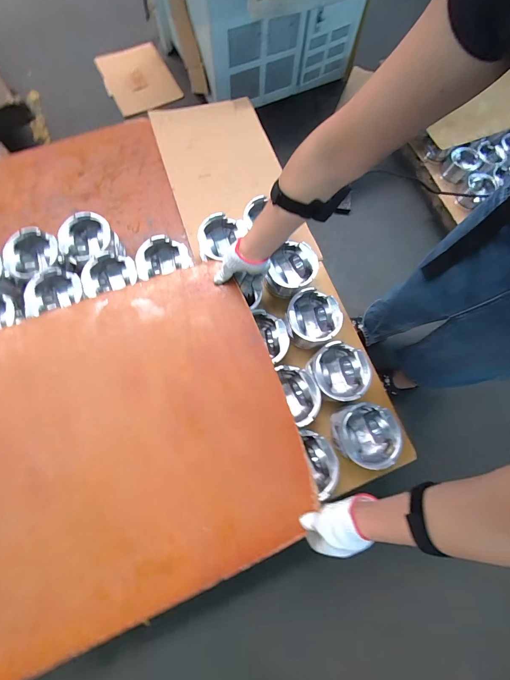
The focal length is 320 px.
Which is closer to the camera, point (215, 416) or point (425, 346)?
point (215, 416)

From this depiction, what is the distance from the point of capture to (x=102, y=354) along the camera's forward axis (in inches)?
23.36

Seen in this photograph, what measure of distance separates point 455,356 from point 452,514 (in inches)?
16.66

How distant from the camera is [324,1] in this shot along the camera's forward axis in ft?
2.57

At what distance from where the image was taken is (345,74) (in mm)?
1436

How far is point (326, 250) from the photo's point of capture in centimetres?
132.3

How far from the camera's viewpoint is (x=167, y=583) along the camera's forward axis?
540 millimetres

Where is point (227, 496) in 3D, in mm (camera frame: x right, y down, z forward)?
(-46, 259, 580)

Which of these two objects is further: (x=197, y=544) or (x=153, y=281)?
(x=153, y=281)

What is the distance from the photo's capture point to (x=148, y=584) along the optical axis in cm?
53.8

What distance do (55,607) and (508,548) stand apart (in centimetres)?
59.4

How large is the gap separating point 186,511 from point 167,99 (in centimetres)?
182.0

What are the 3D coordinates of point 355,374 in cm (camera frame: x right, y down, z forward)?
(20.2, 6.3, 65.1)

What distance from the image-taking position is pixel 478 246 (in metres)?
0.55

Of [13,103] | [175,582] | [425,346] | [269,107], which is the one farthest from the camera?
[269,107]

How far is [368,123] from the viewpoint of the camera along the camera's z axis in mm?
294

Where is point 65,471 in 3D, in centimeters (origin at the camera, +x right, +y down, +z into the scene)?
(-31.6, 21.4, 56.6)

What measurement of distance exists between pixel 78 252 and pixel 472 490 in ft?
2.57

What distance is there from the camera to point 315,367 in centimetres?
64.4

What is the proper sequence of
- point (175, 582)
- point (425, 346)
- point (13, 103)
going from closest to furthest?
1. point (175, 582)
2. point (425, 346)
3. point (13, 103)

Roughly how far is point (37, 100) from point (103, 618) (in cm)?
197.7

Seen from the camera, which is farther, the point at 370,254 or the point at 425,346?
the point at 370,254

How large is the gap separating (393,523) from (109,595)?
1.410 feet
